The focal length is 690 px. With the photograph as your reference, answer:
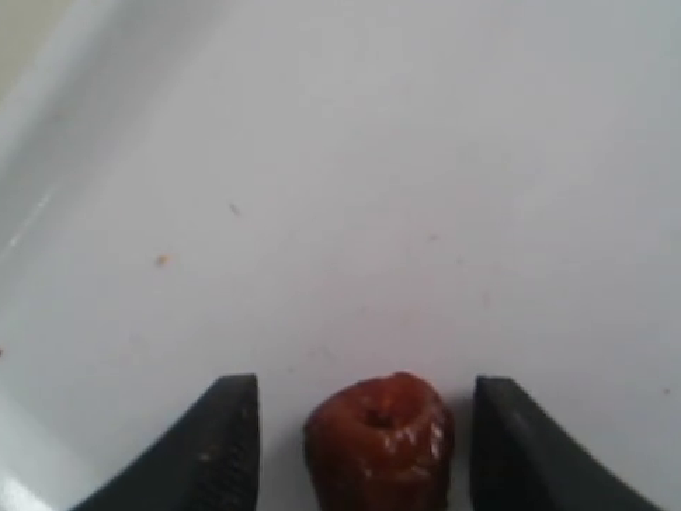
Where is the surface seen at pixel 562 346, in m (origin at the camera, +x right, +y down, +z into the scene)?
(0.040, 0.016, 0.124)

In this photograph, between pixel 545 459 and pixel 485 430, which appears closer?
pixel 545 459

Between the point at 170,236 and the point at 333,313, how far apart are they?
3.4 centimetres

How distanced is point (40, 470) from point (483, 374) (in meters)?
0.089

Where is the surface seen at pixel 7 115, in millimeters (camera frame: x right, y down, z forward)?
(-59, -25, 126)

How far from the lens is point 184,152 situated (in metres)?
0.129

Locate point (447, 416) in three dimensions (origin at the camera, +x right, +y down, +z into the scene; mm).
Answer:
(17, 26, 113)

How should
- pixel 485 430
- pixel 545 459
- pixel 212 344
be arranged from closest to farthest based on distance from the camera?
1. pixel 545 459
2. pixel 485 430
3. pixel 212 344

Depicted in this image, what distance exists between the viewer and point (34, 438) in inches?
5.57

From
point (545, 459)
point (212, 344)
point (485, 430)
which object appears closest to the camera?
point (545, 459)

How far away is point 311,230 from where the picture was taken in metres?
0.127

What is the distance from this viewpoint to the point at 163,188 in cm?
13.0

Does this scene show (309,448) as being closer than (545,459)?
No

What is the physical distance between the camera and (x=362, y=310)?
0.421 feet

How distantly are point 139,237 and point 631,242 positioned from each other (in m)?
0.090

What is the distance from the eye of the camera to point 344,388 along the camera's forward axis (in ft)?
0.397

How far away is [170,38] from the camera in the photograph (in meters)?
0.124

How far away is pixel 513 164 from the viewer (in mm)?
120

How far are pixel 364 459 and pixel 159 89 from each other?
0.074 m

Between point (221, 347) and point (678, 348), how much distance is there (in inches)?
3.28

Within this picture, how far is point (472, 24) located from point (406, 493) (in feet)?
0.255

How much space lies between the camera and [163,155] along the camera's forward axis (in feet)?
0.424
